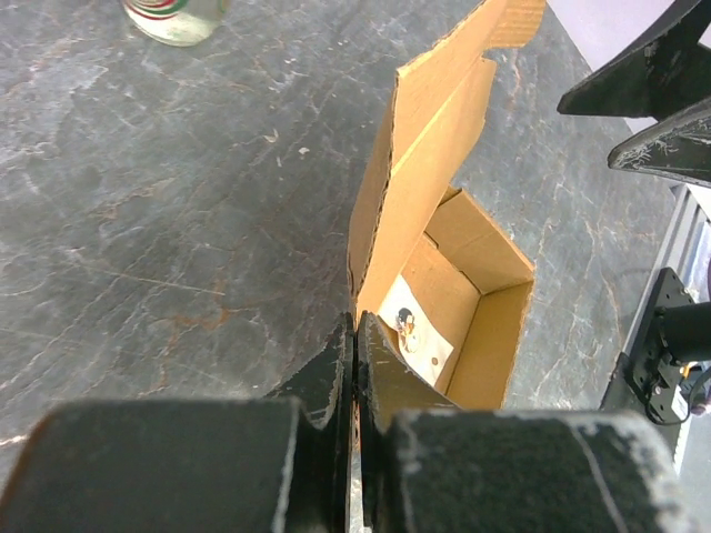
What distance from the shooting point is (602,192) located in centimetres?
53.3

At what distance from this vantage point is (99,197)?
237 millimetres

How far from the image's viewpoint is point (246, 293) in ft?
0.870

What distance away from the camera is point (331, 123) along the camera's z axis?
337 millimetres

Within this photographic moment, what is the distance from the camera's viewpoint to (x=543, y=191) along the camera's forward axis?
0.465 m

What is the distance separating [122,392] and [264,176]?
15.6 centimetres

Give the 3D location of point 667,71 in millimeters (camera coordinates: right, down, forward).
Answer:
(201, -130, 285)

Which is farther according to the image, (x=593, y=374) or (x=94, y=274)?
(x=593, y=374)

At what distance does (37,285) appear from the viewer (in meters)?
0.212

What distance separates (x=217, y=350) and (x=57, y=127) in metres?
0.150

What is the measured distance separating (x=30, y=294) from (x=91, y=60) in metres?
0.143

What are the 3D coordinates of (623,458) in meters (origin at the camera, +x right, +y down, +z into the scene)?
(0.019, 0.014, 0.031)

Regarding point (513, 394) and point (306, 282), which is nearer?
point (306, 282)

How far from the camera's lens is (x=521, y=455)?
0.031 metres

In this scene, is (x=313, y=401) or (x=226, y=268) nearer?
(x=313, y=401)

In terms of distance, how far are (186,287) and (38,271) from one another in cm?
7.0

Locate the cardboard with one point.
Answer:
(444, 190)

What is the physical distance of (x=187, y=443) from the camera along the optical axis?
0.104 feet
